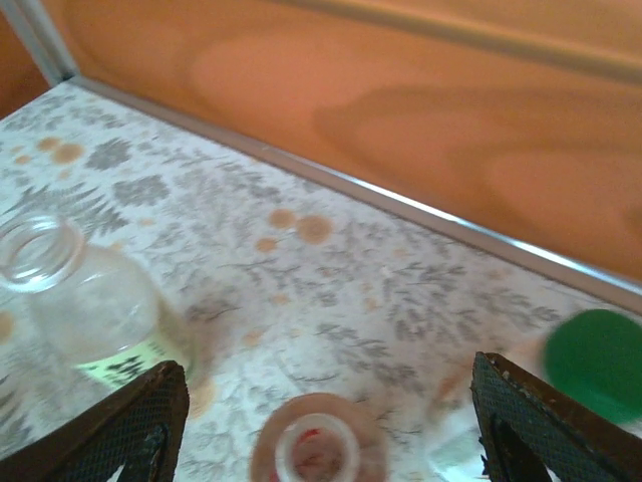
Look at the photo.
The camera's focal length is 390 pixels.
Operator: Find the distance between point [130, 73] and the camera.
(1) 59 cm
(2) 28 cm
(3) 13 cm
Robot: 1
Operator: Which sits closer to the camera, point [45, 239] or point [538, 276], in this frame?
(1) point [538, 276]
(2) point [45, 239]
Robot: 2
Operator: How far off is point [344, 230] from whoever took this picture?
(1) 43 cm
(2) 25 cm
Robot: 1
